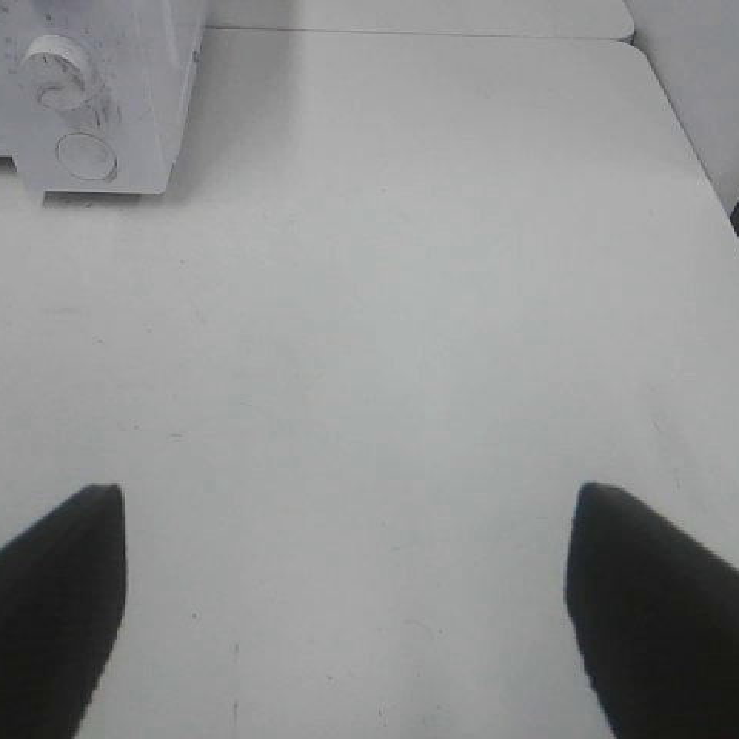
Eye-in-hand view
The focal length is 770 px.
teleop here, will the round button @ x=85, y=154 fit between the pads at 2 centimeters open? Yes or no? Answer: No.
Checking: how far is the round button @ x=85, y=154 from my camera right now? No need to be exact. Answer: 48 centimeters.
